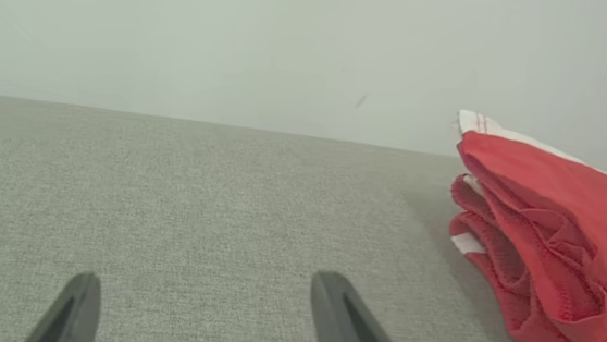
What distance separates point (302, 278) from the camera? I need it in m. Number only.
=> 0.275
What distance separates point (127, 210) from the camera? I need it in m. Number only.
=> 0.289
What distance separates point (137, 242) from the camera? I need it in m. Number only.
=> 0.266
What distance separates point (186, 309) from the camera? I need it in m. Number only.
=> 0.232
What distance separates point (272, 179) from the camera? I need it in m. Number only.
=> 0.373
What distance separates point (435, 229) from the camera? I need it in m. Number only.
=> 0.362
